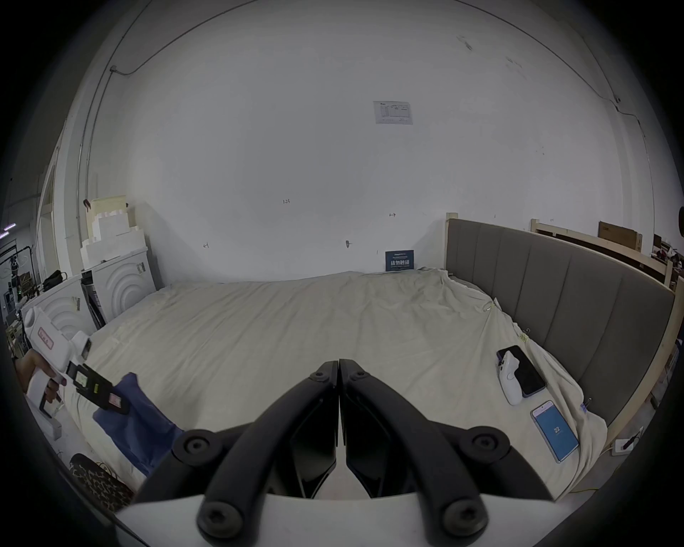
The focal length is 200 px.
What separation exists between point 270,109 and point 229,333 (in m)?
1.266

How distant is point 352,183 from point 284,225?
18.38 inches

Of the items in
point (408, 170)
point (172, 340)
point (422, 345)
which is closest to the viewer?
point (422, 345)

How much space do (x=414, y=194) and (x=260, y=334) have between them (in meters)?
1.060

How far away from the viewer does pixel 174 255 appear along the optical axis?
1.234 m

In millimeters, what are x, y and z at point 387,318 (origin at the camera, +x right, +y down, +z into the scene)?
(153, 151, 672)

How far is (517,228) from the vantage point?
1.087 meters

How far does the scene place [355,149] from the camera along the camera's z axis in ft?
3.313

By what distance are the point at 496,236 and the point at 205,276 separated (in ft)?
5.658

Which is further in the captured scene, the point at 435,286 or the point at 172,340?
the point at 435,286

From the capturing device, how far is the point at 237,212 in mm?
1135

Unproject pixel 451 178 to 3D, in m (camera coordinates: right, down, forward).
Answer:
(0.662, -0.582, 1.027)

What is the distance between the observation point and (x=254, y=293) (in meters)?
0.995

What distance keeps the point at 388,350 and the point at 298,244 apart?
864mm

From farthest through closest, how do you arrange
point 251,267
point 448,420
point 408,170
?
point 251,267, point 408,170, point 448,420

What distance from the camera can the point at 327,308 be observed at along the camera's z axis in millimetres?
784

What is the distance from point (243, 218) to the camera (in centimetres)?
114.6

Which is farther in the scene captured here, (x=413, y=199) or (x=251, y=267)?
(x=251, y=267)

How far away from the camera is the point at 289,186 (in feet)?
3.562

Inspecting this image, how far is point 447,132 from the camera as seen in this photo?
0.933m

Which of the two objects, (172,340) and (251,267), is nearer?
(172,340)

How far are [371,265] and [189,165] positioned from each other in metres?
1.459

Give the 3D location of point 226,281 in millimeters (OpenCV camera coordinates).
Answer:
(-817, 52, 1277)
